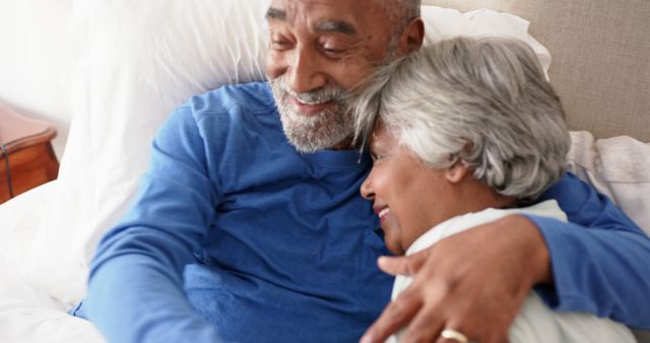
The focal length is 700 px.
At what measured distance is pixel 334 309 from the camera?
1215 mm

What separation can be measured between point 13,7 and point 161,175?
131 centimetres

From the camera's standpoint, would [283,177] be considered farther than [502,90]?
Yes

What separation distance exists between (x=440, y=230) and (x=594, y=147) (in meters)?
0.61

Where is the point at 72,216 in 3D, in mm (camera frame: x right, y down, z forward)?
(-560, 100, 1562)

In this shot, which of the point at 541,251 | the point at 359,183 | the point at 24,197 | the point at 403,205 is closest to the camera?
the point at 541,251

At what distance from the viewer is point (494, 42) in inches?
44.4

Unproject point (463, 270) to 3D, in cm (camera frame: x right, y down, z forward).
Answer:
(18, 13, 89)

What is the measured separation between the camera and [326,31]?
3.94 feet

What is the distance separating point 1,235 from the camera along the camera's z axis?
1646 millimetres

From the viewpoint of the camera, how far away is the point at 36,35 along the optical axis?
2.18m

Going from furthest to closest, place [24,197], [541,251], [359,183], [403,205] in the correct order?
[24,197], [359,183], [403,205], [541,251]

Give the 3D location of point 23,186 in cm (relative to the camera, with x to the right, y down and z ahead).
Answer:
(-91, 4, 213)

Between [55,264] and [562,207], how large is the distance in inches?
41.1

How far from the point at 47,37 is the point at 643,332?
184 centimetres

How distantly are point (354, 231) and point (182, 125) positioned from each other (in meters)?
0.36

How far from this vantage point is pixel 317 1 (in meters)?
1.18

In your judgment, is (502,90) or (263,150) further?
(263,150)

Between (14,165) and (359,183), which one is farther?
(14,165)

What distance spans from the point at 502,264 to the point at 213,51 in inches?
34.2

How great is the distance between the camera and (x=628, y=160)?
1.36 m

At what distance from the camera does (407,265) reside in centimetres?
93

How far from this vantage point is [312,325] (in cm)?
120
